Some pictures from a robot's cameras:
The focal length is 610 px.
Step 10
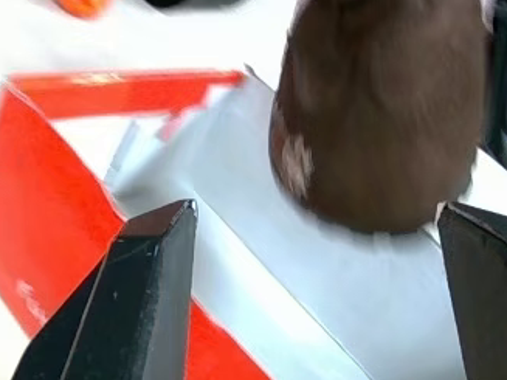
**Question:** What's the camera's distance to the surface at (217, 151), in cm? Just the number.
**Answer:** 34.6

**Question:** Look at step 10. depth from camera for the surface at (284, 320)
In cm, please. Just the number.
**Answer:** 32.5

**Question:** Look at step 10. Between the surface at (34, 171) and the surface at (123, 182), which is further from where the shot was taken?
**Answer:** surface at (123, 182)

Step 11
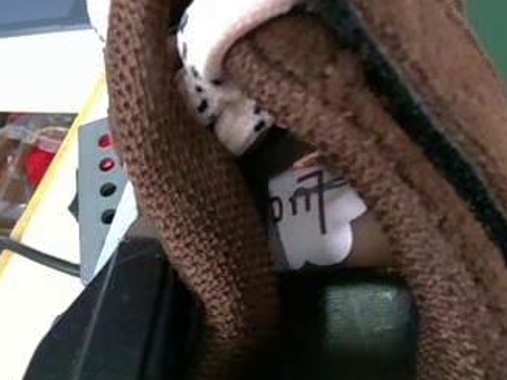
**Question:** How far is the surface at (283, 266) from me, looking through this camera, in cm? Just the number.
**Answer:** 7.8

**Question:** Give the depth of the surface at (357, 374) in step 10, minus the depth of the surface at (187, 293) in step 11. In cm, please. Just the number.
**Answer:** 24.6

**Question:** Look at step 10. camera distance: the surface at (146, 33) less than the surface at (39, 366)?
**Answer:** nope

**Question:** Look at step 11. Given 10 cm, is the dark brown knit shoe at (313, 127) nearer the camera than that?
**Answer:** yep

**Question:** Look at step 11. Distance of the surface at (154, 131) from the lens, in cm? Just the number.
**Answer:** 6.2

